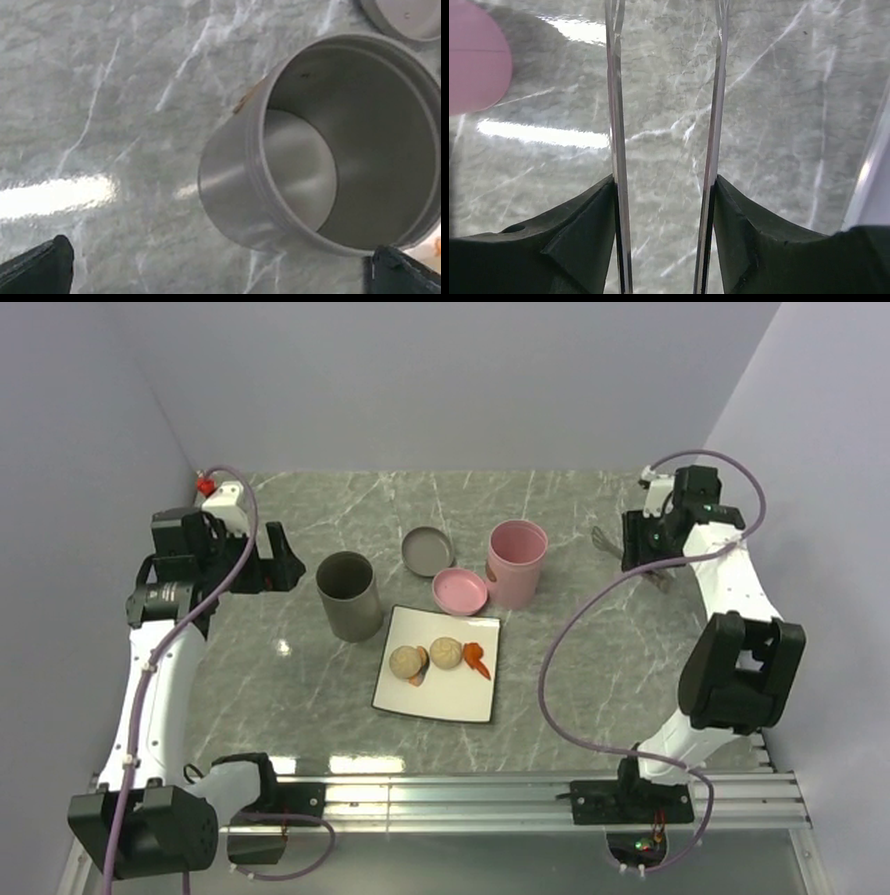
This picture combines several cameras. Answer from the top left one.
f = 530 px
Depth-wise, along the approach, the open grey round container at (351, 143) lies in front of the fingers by 17.5 cm.
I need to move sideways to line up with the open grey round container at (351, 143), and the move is 7.9 cm right.
